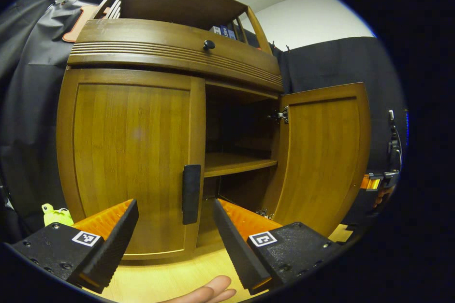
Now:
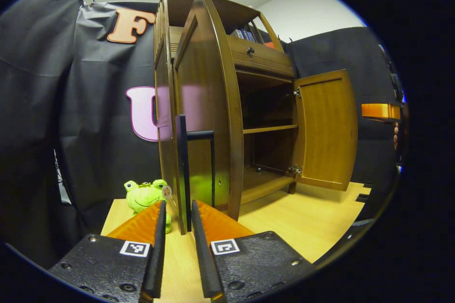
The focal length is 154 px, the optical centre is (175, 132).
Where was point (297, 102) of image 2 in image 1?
[282, 129]
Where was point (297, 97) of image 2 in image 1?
[282, 121]
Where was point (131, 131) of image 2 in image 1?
hidden
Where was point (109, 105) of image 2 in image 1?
[47, 113]
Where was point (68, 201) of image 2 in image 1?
[11, 206]
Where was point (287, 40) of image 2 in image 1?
[283, 48]
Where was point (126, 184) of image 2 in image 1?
[44, 206]
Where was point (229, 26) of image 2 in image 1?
[209, 24]
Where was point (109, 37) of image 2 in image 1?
[64, 37]
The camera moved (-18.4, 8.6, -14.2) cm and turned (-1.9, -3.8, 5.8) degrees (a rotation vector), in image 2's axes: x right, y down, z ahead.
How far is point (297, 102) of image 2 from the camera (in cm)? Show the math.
In image 1: (282, 129)
Lens distortion: too large to triangulate
Estimated depth ≈ 48.4 cm
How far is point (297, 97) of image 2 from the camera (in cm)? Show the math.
In image 1: (282, 121)
Lens distortion: too large to triangulate
Estimated depth ≈ 47.9 cm
